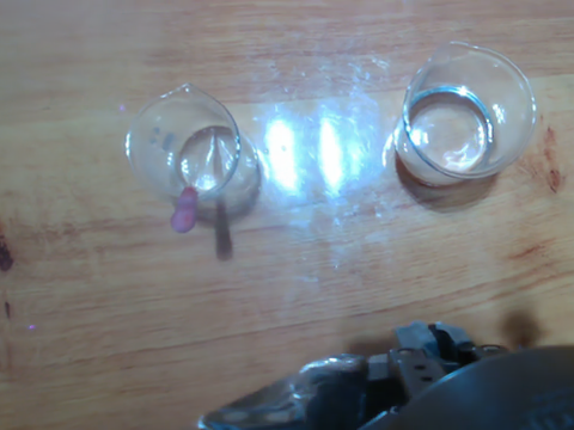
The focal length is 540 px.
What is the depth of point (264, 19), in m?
0.434
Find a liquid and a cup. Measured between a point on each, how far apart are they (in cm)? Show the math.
Liquid: pixel (209, 149), depth ~ 43.2 cm
Cup: pixel (469, 109), depth ~ 42.3 cm
Difference across the image ~ 20.7 cm
Depth difference = 43.2 - 42.3 = 0.9 cm
Distance = sqrt(difference across the image**2 + depth difference**2) = sqrt(20.7**2 + 0.9**2) = 20.7 cm
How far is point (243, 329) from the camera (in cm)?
42.9
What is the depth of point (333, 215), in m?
0.430
